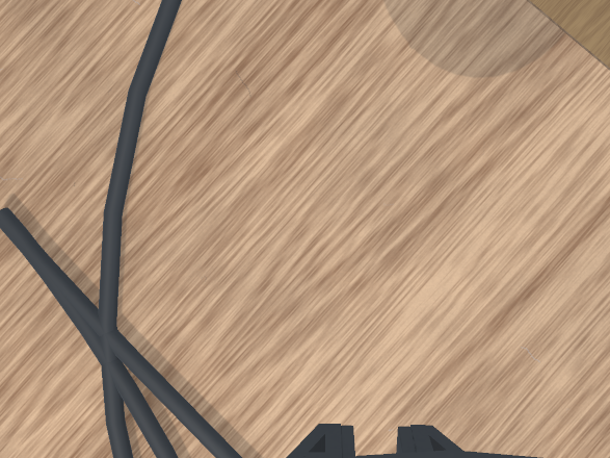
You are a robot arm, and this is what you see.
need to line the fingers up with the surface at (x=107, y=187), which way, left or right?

Hmm, left.

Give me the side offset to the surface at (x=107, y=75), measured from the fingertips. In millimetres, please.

From here, 97 mm to the left.

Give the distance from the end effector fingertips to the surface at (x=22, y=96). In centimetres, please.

That's about 20 cm.

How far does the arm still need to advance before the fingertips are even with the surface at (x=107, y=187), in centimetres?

Around 12 cm forward.

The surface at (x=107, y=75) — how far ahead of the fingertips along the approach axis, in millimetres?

Roughly 142 mm.

